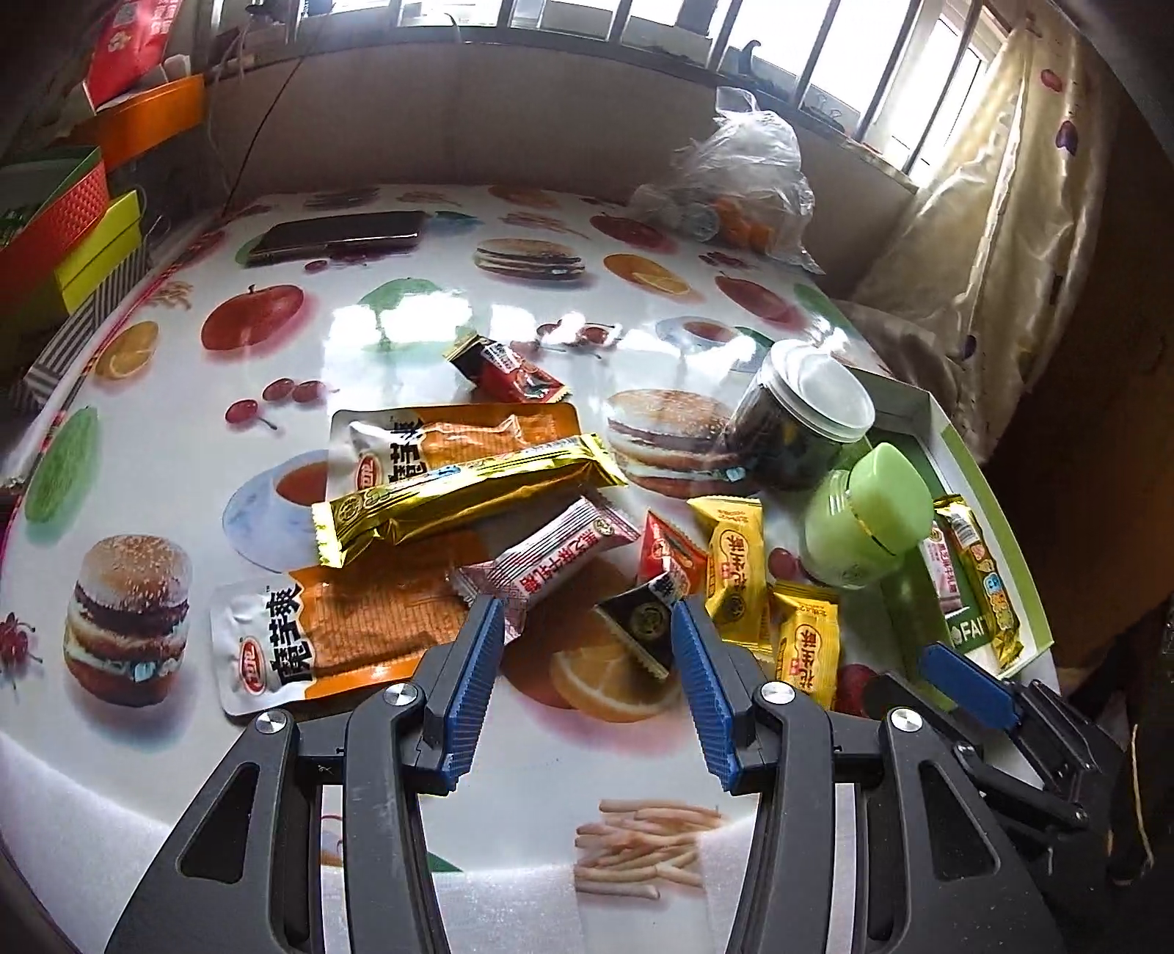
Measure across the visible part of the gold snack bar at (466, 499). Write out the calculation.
True span ≈ 2.3 cm
Edges: (456, 464), (472, 520)
Apparent span = √((472 − 456)² + (520 − 464)²) = 58 px
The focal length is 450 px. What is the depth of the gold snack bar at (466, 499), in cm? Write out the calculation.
Depth = focal length × true span ÷ apparent span = 450 × 2.3 ÷ 58 = 17.8 cm
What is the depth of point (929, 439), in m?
0.307
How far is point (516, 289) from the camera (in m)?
0.302
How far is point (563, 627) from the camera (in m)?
0.169
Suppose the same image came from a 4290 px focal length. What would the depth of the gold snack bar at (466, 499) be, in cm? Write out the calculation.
Depth = focal length × true span ÷ apparent span = 4290 × 2.3 ÷ 58 = 170.1 cm
